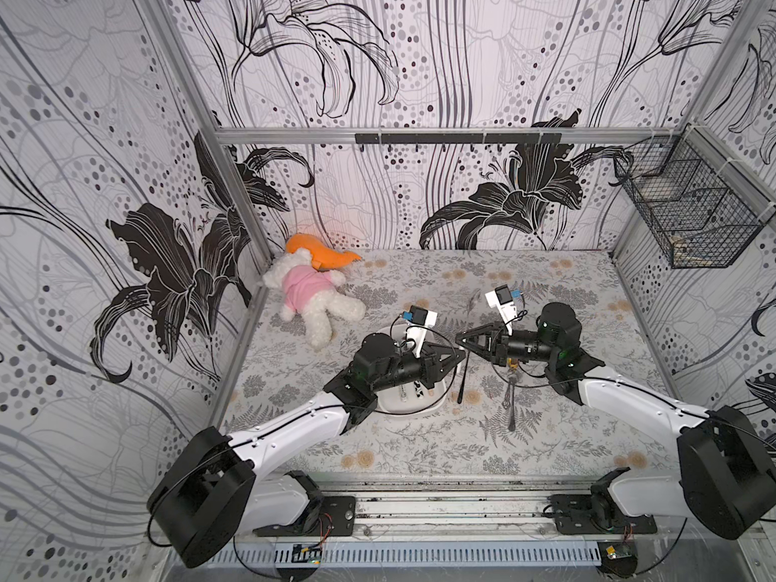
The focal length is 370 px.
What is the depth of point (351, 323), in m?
1.063
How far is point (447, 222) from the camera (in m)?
1.193
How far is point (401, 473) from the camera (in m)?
0.814
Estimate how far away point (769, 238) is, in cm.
72.9
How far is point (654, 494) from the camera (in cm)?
54.9
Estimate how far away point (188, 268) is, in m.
0.862
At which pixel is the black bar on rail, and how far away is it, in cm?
(369, 139), 93.7 cm
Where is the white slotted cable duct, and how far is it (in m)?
(538, 553), 0.714 m
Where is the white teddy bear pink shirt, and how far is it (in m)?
(310, 291), 1.030 m
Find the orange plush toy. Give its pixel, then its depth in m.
(324, 258), 1.160 m
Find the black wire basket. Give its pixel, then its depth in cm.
(692, 200), 90.8 cm
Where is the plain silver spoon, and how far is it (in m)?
(513, 377), 0.949 m
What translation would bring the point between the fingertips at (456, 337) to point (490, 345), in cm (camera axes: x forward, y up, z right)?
-3.9, -0.9, 6.3
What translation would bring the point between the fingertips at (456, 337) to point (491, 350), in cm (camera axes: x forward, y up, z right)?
-3.8, -1.8, 6.5
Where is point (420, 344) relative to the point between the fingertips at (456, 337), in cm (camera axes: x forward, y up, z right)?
-5.7, -0.5, -7.1
